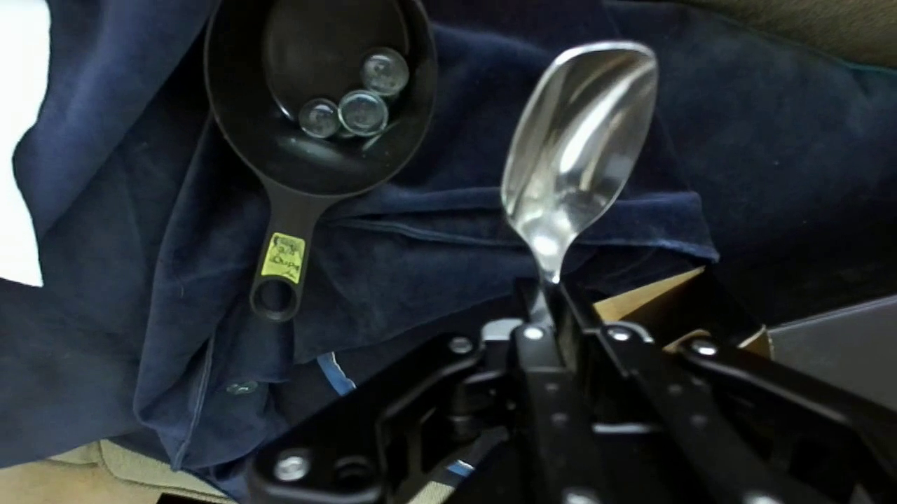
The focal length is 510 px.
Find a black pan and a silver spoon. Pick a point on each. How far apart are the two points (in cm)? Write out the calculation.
Black pan: pixel (288, 46), depth ≈ 20.4 cm
Silver spoon: pixel (580, 134), depth ≈ 14.1 cm
Difference across the image ≈ 11.2 cm
Depth difference = 20.4 − 14.1 = 6.3 cm
Distance = √(difference across the image² + depth difference²) = √(11.2² + 6.3²) = 12.9 cm
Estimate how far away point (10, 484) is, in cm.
54.0
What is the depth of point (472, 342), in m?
0.121
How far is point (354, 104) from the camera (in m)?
0.216
